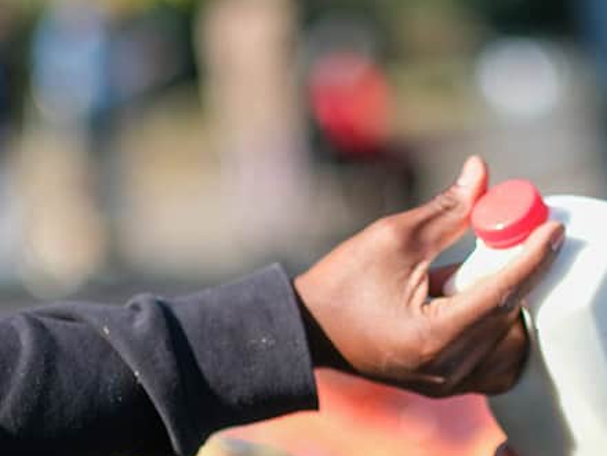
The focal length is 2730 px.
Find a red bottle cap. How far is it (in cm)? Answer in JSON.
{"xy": [508, 213], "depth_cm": 142.6}
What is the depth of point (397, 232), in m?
1.445
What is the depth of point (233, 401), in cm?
142.3
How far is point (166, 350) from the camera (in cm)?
139.8
